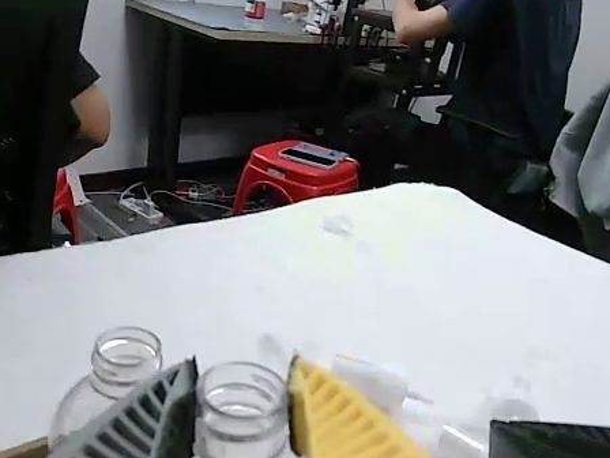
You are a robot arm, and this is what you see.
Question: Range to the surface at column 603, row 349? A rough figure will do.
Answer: 17 in.

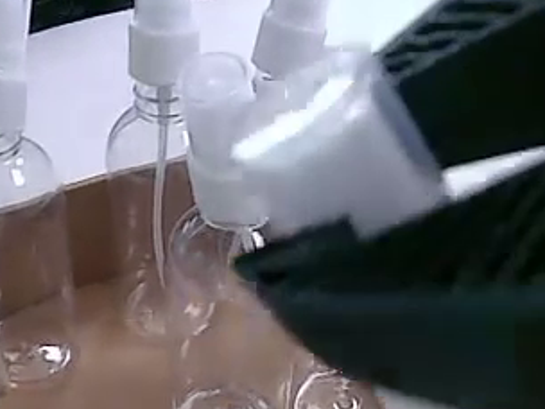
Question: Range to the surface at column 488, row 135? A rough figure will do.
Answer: 4 in.

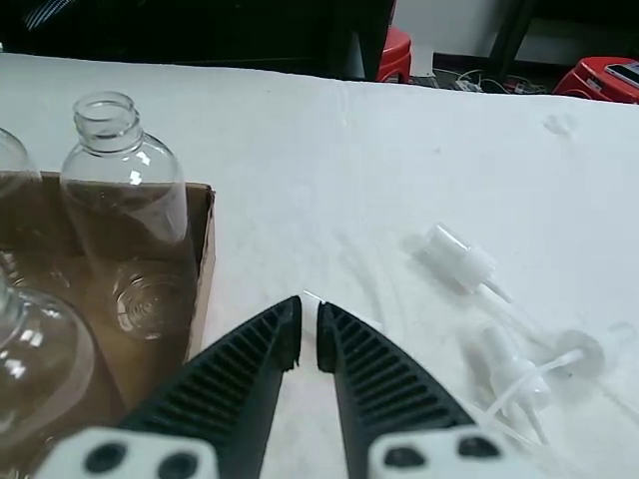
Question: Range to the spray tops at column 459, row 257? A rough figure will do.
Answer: 10 in.

